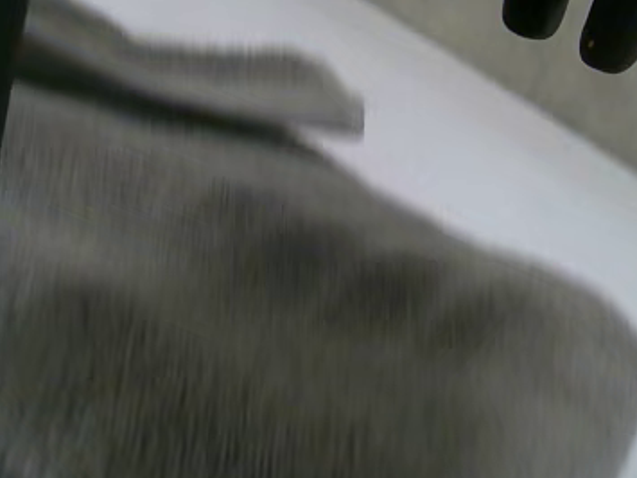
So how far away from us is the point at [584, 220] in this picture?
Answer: 0.495 meters.
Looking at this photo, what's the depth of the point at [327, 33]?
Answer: 0.626 meters.
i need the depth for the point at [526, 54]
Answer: 0.696 meters.
